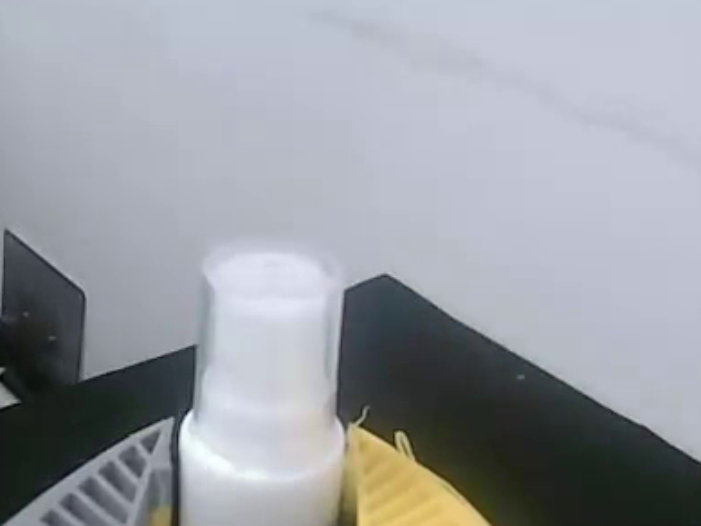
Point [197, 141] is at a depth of 98.2 centimetres.
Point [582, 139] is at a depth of 65.5 centimetres.
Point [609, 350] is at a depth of 68.7 centimetres.
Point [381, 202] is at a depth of 81.1 centimetres.
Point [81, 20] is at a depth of 108.1 centimetres.
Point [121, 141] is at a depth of 109.3 centimetres.
